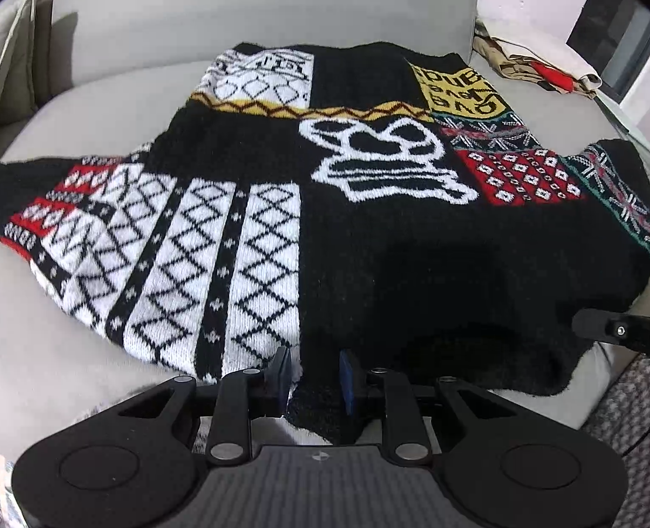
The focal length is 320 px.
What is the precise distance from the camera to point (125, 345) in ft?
0.489

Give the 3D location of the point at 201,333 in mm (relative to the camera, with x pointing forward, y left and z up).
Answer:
(163, 69, -38)

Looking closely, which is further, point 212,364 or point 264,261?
point 264,261

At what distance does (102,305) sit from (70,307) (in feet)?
0.087

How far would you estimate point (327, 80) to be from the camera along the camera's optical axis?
1.250 ft

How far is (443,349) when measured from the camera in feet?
0.575

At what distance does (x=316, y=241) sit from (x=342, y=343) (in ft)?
0.250

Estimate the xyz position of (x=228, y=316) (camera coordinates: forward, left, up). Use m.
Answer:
(0.175, 0.055, -0.030)

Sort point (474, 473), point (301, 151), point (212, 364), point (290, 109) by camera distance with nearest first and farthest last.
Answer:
1. point (474, 473)
2. point (212, 364)
3. point (301, 151)
4. point (290, 109)

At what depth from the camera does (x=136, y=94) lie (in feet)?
1.223

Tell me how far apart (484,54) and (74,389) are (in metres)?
0.742

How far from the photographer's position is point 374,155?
297 mm

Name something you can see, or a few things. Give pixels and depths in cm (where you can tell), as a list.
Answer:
- light sofa seat [44,358]
- black knitted sweater [361,248]: 21.9 cm
- sofa backrest [234,22]: 42.2 cm

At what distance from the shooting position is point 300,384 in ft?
0.529

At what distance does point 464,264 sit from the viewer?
8.49 inches

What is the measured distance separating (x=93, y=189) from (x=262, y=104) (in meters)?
0.212

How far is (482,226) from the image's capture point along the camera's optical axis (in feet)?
0.794

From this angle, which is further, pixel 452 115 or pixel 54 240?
pixel 452 115
